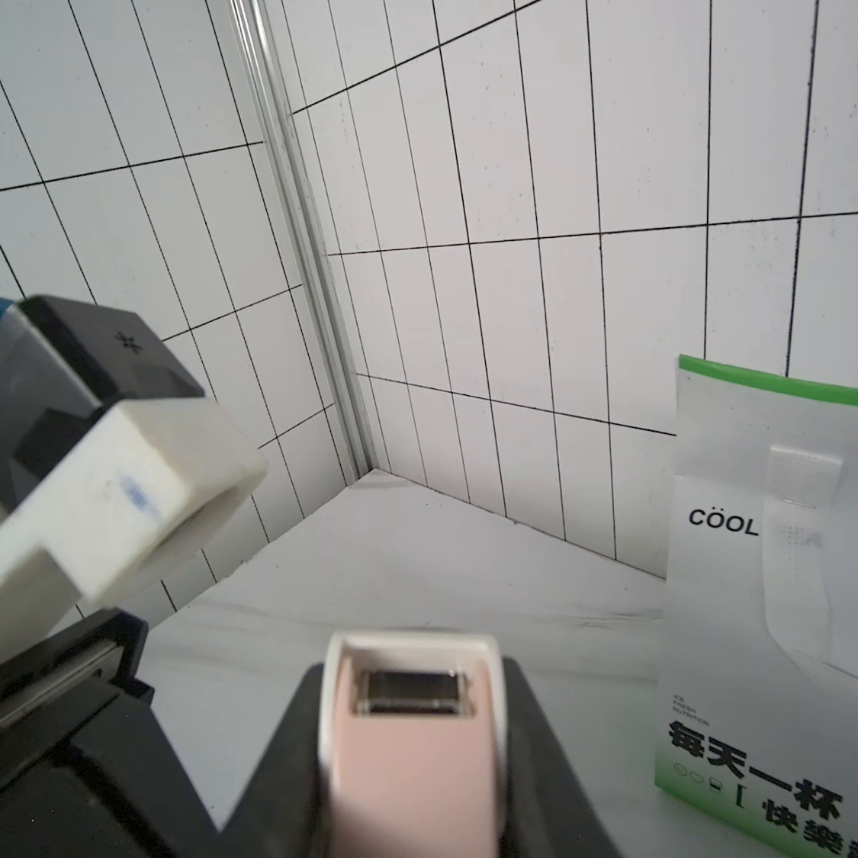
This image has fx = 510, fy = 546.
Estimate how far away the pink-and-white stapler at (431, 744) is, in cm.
7.8
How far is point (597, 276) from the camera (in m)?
0.43
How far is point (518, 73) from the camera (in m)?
0.41
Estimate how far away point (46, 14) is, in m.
0.48
